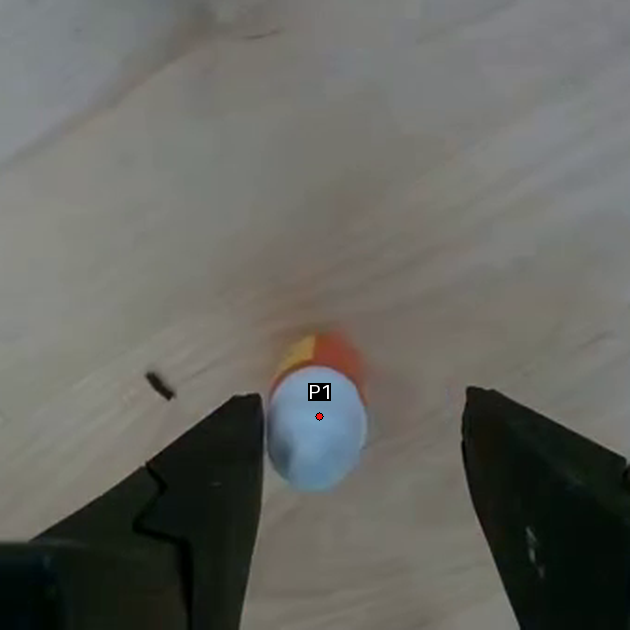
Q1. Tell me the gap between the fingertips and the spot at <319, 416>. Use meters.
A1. 0.012 m

